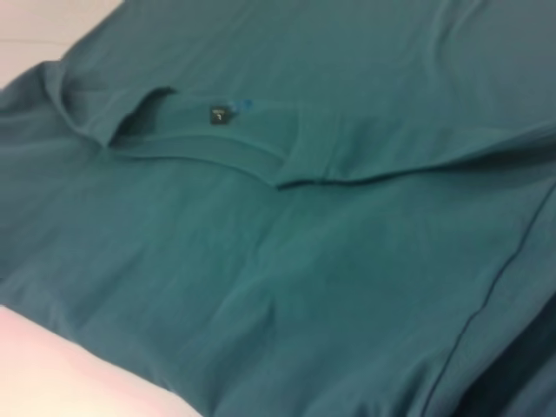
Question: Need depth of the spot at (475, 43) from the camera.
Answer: Around 37.8 centimetres

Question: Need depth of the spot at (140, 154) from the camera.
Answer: Around 41.0 centimetres

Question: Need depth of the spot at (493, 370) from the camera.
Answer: Around 23.4 centimetres

